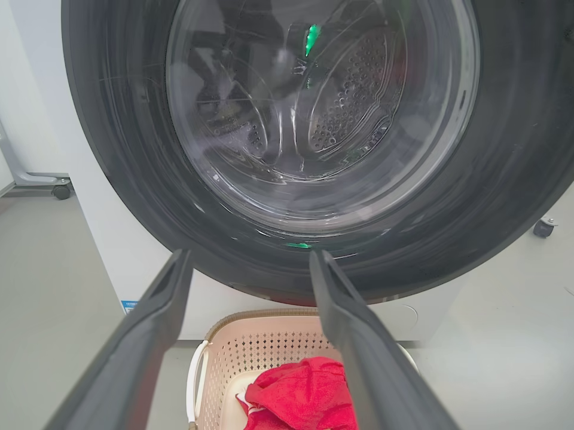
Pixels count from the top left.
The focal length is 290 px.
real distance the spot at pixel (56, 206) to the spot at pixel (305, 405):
102.1 centimeters.
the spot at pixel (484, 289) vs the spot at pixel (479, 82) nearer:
The spot at pixel (479, 82).
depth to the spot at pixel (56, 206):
91.5 centimeters.
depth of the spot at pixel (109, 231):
38.6 centimeters.
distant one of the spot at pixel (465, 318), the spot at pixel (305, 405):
The spot at pixel (465, 318).
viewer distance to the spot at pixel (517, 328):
65.2 centimeters.
